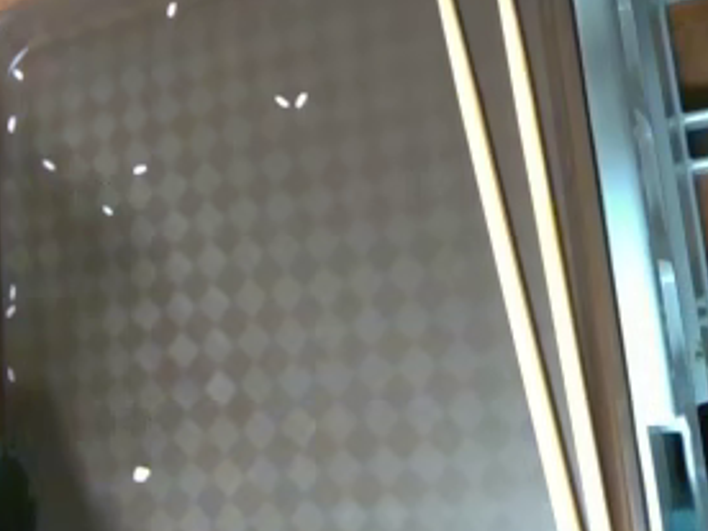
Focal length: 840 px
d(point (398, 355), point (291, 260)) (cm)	6.0
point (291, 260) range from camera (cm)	34.2
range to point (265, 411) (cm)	34.5
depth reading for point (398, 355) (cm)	31.8
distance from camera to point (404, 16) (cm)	32.3
